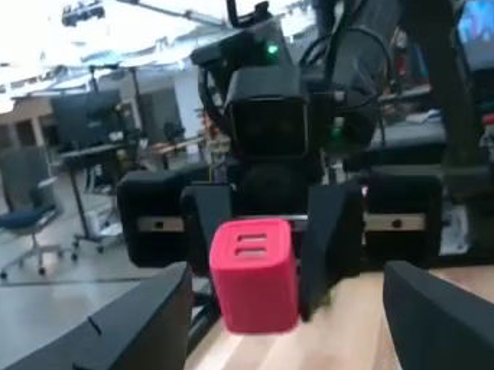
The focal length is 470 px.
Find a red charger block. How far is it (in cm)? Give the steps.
Location: (252, 257)
Opposite edges: (250, 219), (257, 333)
Size in the image = sqrt((257 - 250)^2 + (333 - 219)^2) = 114 px
Actual size ≈ 4.6 cm
Depth = focal length * actual size / size in the image = 470 * 4.6 / 114 = 19.0 cm
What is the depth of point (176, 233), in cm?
28.7
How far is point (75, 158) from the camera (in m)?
4.074
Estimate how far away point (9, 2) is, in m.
4.394
